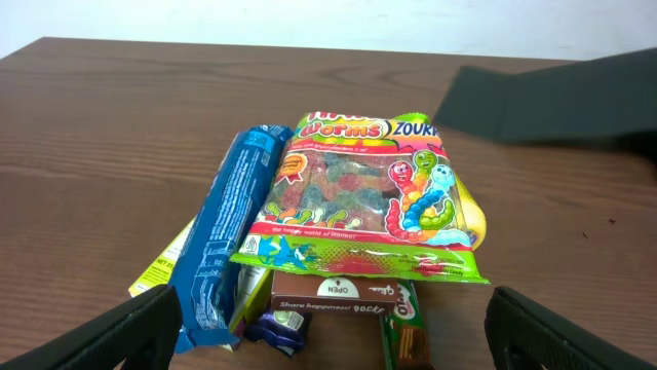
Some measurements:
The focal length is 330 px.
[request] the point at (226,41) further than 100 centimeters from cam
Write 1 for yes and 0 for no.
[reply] 0
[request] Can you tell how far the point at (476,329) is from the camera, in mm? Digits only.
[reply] 231
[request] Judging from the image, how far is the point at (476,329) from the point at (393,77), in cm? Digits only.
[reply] 37.8
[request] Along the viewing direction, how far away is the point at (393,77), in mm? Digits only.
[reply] 502
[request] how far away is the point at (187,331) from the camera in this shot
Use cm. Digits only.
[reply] 17.9
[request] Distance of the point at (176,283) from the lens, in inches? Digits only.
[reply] 7.3
